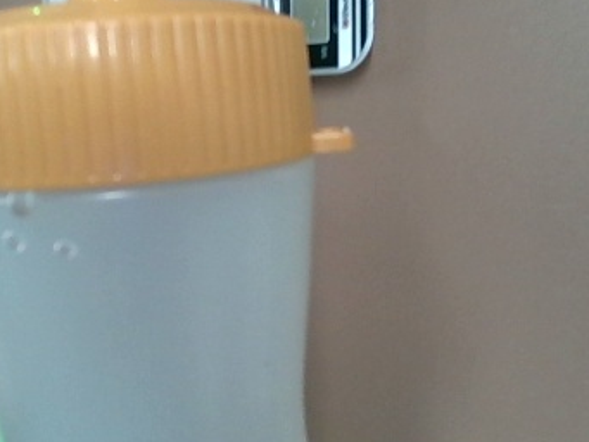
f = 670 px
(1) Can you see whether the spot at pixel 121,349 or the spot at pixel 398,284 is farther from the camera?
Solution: the spot at pixel 398,284
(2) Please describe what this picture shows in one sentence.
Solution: A translucent bottle with a ribbed orange cap appears close to the camera against a plain brown surface, with part of a device with a small display visible at the top edge.
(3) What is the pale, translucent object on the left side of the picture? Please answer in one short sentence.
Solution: It is a plastic bottle.
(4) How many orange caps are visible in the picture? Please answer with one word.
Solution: One
